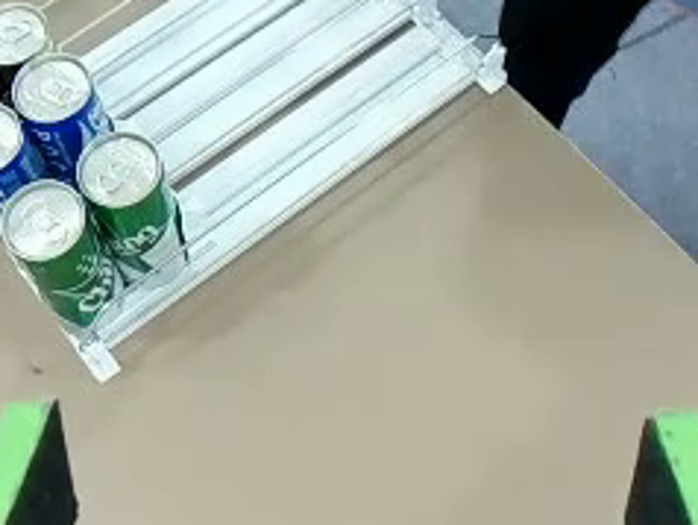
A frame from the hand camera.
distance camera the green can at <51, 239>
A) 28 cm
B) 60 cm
B) 60 cm
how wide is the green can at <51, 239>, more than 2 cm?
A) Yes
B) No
A) Yes
